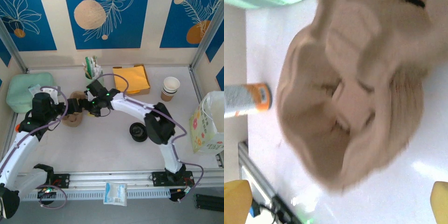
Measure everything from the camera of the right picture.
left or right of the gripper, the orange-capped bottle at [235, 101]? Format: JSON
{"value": "left"}
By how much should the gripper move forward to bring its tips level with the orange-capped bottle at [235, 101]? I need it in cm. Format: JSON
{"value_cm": 23.1}
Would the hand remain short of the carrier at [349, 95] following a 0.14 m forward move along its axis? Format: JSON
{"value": false}
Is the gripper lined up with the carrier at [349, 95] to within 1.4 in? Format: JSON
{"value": true}
